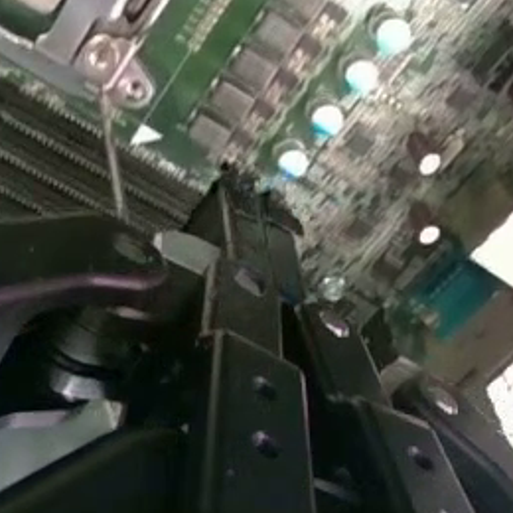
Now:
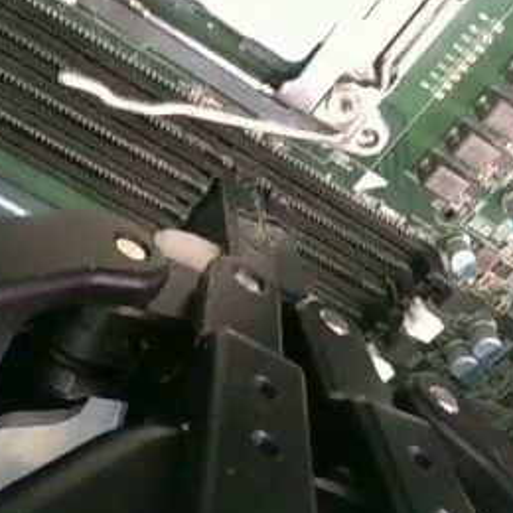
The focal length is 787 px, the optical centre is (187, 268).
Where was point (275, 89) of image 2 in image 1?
[33, 43]
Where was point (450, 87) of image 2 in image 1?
[204, 39]
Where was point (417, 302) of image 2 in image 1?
hidden
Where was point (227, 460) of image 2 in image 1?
on the gripper
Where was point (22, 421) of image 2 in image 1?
on the gripper
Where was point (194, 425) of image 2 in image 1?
on the gripper
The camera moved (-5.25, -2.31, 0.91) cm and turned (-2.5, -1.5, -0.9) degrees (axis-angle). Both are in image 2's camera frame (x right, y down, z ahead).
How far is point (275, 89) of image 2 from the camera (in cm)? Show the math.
Match in image 1: (33, 43)
Lens distortion: small
Corrected for the turn = (33, 43) rotated by (2.5, 1.5, 0.9) degrees = (56, 4)
Disparity in x = 56 - 275 = -219 px
Pixels from centre = 56 - 187 = -131 px
Depth = (focal length * move right - pixels from centre * move ahead) / disparity = (787 * (-5.25) - (-131) * 0.91) / (-219) = (-4131.75 - (-119.21)) / (-219) = -4012.54 / (-219) = 18.3 cm
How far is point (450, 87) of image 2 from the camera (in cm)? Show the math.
Match in image 1: (204, 39)
Lens distortion: small
Corrected for the turn = (204, 39) rotated by (2.5, 1.5, 0.9) degrees = (229, 1)
Disparity in x = 229 - 450 = -221 px
Pixels from centre = 229 - 187 = 42 px
Depth = (focal length * move right - pixels from centre * move ahead) / disparity = (787 * (-5.25) - 42 * 0.91) / (-221) = (-4131.75 - 38.22) / (-221) = -4169.97 / (-221) = 18.9 cm
